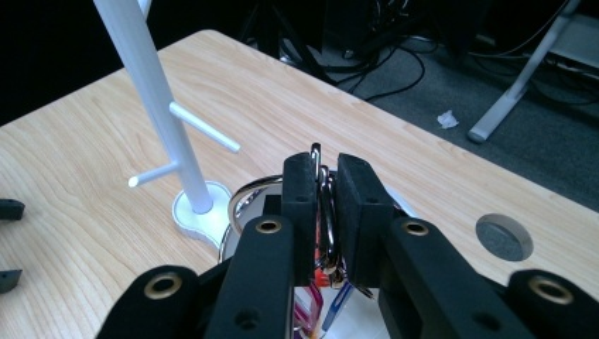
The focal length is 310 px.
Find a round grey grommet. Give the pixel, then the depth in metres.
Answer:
(503, 236), 0.296 metres

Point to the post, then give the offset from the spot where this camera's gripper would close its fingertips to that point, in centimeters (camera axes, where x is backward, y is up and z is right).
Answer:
(156, 91), offset (-8.0, 5.6, -9.9)

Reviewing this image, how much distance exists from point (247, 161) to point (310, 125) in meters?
0.094

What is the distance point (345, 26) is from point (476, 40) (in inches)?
31.34

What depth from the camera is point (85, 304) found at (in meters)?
0.259

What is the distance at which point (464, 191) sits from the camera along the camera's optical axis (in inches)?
12.62

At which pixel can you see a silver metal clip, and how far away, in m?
(324, 205), 0.102 m

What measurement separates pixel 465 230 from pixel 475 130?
1.112 meters

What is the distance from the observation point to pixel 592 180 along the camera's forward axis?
1110mm

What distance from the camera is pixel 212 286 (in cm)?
6.7

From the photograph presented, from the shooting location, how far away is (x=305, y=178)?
92mm

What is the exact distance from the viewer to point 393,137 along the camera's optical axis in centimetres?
37.3

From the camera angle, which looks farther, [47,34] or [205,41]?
[47,34]

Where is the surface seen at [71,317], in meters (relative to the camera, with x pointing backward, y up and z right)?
(-0.253, -0.123, -0.189)

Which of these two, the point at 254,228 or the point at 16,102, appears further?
the point at 16,102

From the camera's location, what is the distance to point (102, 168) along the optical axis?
0.353m

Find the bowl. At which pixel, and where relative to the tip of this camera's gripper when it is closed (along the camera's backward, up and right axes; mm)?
(247, 194), offset (-61, -8, -38)

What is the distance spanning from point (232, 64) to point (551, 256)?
0.460m

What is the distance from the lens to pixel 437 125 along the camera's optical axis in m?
1.304

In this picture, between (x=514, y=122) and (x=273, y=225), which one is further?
(x=514, y=122)

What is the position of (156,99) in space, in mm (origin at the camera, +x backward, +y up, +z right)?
(-196, 45, -91)
